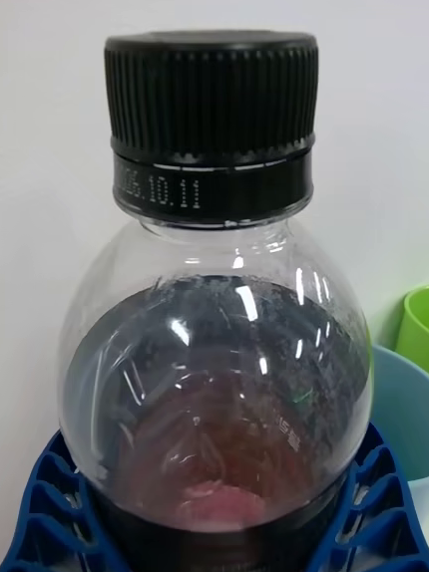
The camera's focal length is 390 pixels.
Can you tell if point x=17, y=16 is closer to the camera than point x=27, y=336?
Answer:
yes
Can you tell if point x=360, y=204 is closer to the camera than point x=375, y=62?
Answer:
no
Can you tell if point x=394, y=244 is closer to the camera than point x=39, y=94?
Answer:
no
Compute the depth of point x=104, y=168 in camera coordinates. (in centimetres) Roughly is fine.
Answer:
22 cm
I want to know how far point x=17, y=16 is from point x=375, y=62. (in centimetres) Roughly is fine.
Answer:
25 cm
